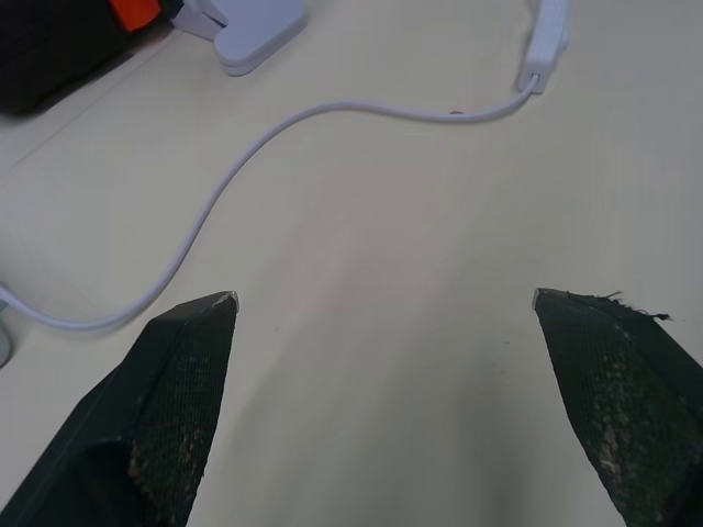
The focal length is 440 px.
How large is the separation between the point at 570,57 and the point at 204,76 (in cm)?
22.9

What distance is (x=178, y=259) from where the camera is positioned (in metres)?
0.212

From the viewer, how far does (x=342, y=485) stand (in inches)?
5.56

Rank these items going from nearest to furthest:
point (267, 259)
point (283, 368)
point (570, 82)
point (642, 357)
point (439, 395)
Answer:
1. point (642, 357)
2. point (439, 395)
3. point (283, 368)
4. point (267, 259)
5. point (570, 82)

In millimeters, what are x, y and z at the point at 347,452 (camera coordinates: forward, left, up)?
(149, 1, -65)

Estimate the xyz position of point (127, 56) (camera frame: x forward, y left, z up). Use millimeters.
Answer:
(325, 170, 159)

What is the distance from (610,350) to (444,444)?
0.263 feet

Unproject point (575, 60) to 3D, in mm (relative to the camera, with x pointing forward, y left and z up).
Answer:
(239, -124, 114)

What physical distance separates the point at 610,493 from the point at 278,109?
245 millimetres

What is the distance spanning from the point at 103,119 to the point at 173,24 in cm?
9.8

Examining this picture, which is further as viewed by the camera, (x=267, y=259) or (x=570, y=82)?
(x=570, y=82)

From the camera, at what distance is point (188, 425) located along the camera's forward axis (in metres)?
0.072

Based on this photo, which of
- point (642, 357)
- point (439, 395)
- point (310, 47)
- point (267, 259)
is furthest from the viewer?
point (310, 47)

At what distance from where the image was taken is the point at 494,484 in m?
0.120

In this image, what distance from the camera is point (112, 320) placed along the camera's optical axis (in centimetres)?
20.1

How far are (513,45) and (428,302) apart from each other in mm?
177

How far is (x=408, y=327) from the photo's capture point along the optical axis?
17.3cm

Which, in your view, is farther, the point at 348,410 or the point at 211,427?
the point at 348,410

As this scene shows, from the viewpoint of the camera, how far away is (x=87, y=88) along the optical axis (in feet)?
1.035

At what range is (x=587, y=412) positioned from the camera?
3.17 inches

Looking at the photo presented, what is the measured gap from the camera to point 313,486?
142 mm

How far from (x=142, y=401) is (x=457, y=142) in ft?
0.654
